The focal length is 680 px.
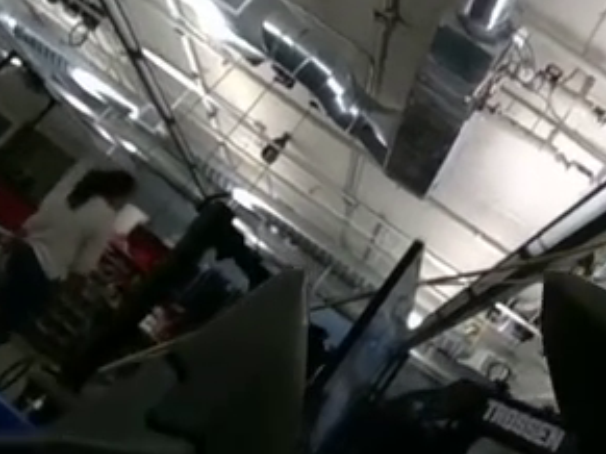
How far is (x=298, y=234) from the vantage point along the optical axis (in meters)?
5.41

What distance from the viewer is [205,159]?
557.1 cm

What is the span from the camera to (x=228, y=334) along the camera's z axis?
82 mm

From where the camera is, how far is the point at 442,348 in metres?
4.96

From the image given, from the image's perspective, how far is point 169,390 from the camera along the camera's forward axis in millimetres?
69

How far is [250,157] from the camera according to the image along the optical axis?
5.33m

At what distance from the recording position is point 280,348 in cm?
8.4

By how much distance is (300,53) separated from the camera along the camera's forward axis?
3.33 meters
